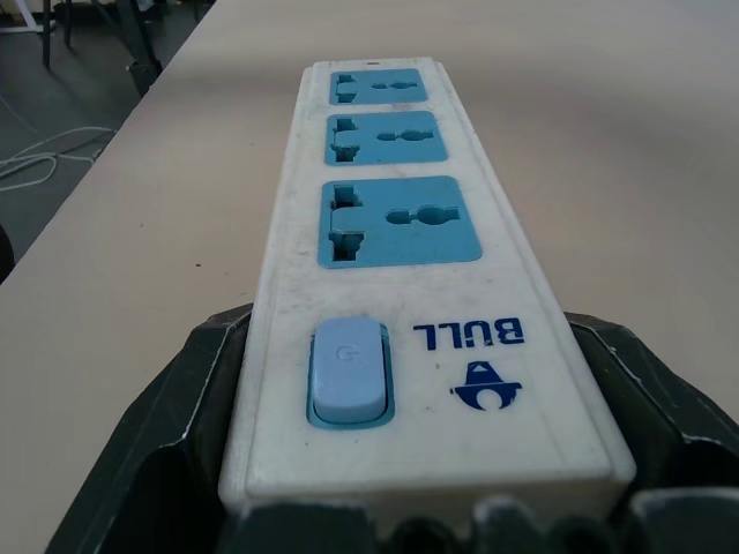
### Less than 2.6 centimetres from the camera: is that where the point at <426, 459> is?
no

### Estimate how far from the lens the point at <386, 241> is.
9.1 centimetres

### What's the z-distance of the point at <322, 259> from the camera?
8.7 centimetres

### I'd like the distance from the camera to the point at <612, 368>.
7.0 centimetres

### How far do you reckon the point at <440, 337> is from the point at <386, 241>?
2.6 centimetres

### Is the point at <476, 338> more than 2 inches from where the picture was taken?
yes

